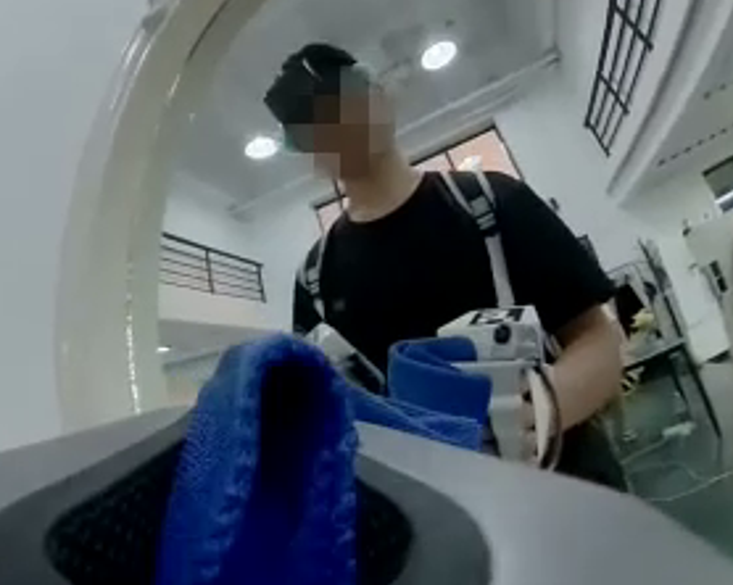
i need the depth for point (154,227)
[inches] approximately 10.9 in
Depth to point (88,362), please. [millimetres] approximately 219 mm
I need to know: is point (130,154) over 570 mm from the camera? no
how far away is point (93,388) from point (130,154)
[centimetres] approximately 17.2 cm
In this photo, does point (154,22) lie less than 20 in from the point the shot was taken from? yes
